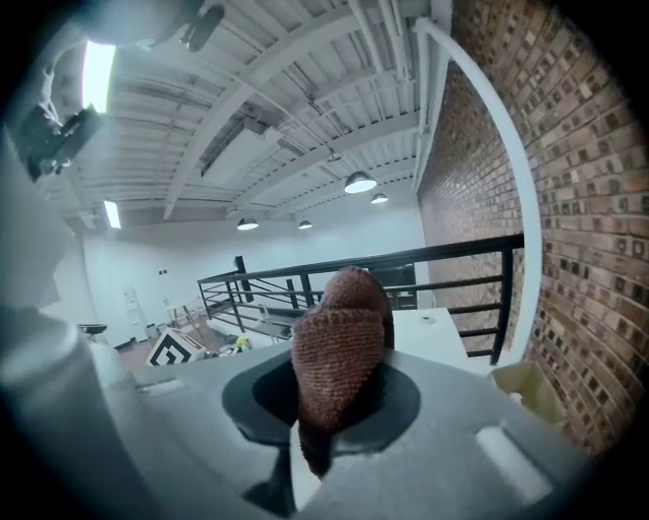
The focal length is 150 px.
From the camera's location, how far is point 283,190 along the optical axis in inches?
169.42

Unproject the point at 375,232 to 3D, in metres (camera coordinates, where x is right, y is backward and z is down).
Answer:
(1.880, -5.639, -1.167)

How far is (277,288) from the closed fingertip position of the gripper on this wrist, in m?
4.86

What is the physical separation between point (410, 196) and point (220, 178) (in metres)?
5.65

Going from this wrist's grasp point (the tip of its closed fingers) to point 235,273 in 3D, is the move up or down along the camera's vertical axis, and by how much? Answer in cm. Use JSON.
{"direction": "down", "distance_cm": 21.5}

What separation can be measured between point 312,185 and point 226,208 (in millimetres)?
2794

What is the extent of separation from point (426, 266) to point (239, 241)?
670.6cm

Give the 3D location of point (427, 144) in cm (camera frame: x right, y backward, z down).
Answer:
(167.2, -189.6, -195.2)

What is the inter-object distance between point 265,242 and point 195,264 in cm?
259.0

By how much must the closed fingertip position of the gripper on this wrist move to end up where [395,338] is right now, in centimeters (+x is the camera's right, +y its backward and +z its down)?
(23.7, -34.7, 19.8)

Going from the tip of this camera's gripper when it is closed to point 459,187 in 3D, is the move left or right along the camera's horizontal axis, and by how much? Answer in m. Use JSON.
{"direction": "right", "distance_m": 1.565}

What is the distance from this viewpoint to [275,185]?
3.16 meters

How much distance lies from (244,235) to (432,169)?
17.950 ft

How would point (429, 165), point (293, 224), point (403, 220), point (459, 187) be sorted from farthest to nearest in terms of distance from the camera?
point (293, 224), point (403, 220), point (429, 165), point (459, 187)

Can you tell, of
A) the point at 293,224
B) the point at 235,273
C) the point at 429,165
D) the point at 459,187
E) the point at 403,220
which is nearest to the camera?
the point at 459,187

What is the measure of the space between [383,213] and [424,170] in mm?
2601

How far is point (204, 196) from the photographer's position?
314.4 centimetres

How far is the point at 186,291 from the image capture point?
10.534ft

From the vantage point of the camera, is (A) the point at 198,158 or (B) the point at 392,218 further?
(B) the point at 392,218

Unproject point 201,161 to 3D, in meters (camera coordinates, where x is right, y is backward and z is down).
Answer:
(-2.147, -1.920, -1.730)

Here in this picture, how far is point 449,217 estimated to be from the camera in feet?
6.53

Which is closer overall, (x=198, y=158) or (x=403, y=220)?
(x=198, y=158)

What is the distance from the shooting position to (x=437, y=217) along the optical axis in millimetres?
2751

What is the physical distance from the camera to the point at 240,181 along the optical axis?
3.07 meters

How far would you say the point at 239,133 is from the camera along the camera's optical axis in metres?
1.40

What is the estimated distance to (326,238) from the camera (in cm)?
647.4

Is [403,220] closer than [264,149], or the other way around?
[264,149]
